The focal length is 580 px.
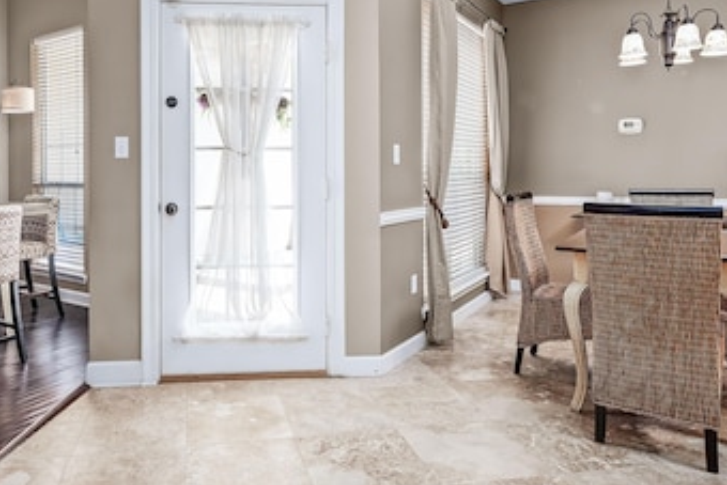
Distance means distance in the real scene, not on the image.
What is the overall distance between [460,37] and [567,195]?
187 cm

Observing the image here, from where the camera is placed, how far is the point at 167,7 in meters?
2.87

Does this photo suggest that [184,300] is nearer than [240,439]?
No

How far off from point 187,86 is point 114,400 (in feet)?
5.45

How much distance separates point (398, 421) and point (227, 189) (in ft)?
4.70

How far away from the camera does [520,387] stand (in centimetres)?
337

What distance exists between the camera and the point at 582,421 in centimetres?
295

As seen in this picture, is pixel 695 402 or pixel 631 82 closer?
pixel 695 402

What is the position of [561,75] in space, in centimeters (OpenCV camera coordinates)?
(178, -156, 552)

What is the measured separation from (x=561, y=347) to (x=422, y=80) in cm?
199

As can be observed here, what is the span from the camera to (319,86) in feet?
10.3

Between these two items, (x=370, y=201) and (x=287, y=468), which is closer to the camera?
(x=287, y=468)

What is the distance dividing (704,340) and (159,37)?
2794 millimetres

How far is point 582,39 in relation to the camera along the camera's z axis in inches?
213

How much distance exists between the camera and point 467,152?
503 cm

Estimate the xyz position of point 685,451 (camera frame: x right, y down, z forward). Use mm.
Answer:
(1279, 828, 2706)

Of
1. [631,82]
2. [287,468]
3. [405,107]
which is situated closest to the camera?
[287,468]

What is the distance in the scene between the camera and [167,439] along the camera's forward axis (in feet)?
8.32

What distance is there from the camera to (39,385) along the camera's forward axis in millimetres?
3042

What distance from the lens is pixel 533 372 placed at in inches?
143

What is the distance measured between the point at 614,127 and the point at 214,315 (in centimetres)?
399

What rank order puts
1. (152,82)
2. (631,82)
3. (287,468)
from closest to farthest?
(287,468) < (152,82) < (631,82)

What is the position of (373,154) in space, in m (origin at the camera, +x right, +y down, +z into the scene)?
(0.04, -0.51, 3.29)
